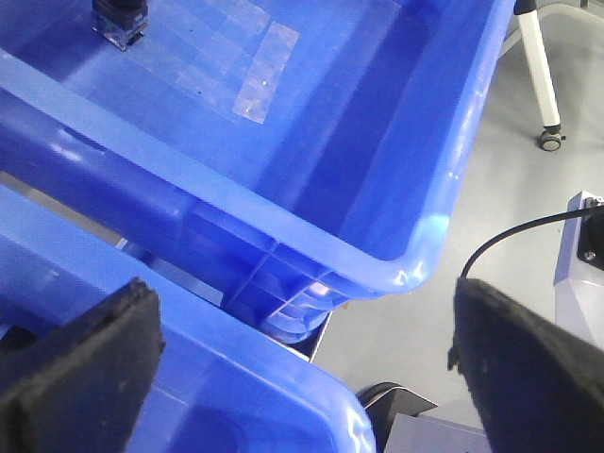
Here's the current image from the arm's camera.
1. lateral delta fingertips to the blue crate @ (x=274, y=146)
Looks like 2.1 centimeters left.
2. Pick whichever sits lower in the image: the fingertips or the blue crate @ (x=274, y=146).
The fingertips are lower in the image.
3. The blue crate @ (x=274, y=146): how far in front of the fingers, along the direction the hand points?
About 30.5 centimeters, forward only.
